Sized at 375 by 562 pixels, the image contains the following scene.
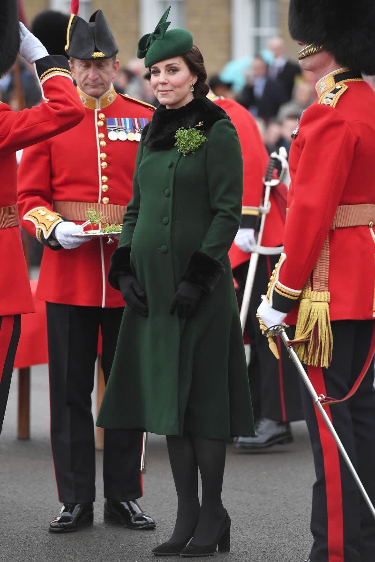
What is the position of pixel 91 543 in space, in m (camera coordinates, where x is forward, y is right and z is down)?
(7.95, -0.38, 1.05)

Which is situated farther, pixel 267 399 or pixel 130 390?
pixel 267 399

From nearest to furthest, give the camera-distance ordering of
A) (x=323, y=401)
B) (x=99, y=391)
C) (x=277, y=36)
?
(x=323, y=401) < (x=99, y=391) < (x=277, y=36)

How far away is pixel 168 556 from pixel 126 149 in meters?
1.88

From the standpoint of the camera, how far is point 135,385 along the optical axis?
24.9ft

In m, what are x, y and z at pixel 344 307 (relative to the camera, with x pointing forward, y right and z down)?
(6.70, 0.53, 0.09)

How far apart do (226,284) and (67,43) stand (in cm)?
145

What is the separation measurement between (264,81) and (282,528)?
20.4 m

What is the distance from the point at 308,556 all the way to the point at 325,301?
133cm

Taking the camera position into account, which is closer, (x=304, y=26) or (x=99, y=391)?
(x=304, y=26)

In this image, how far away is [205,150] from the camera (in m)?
7.36

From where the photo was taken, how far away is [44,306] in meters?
11.1

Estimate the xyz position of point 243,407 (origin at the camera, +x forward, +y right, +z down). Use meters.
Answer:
(7.59, 0.21, 0.48)

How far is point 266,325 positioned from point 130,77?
2303 centimetres

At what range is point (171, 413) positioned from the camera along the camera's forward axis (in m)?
7.24

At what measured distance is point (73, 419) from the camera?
27.4 ft

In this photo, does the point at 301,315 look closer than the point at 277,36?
Yes

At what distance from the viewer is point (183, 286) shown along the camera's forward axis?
720 centimetres

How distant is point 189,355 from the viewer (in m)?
7.34

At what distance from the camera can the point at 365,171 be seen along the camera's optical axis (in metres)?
6.70

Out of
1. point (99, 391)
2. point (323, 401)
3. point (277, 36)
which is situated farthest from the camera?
point (277, 36)

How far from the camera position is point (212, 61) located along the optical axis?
123 feet

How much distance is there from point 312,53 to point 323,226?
2.30ft
